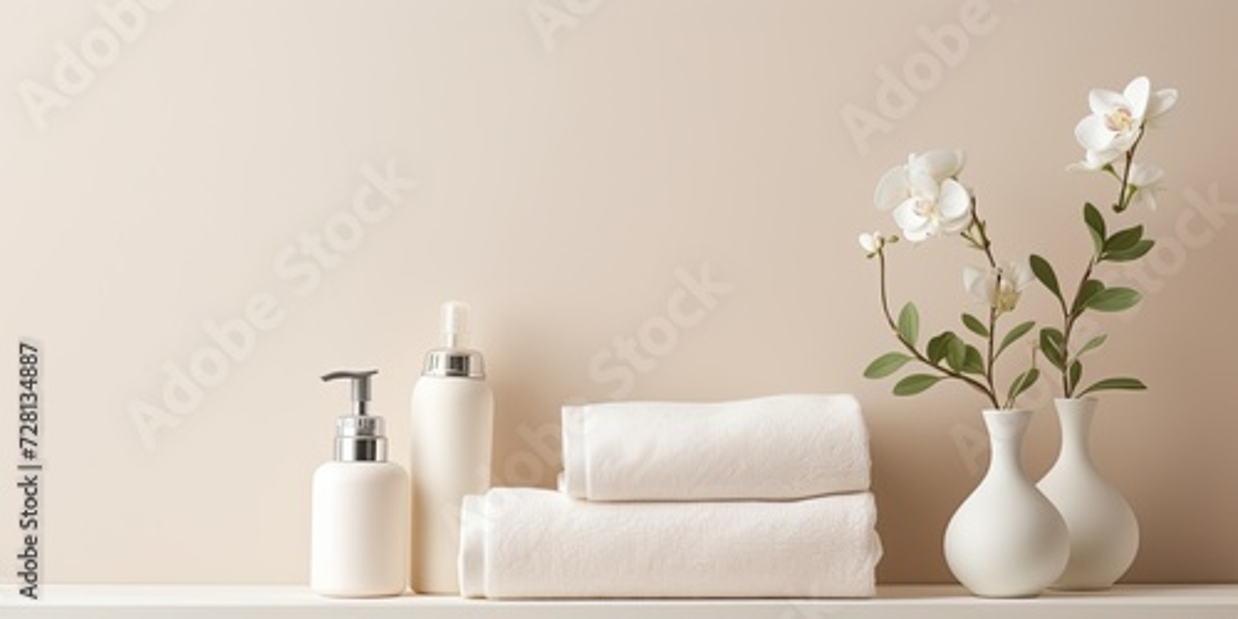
what length is the stack of white towels Roughly 1.0 ft.
From the camera, how far is the soap bottle cap at 357,424? Roughly 6.5 ft.
bigger one? the white ceramic vase at 1088,506 vs the folded white towel at 664,548 The folded white towel.
How much distance separates the camera from the white ceramic vase at 1088,506? Roughly 6.6 ft.
The soap bottle cap at 357,424 length? Roughly 0.2 ft.
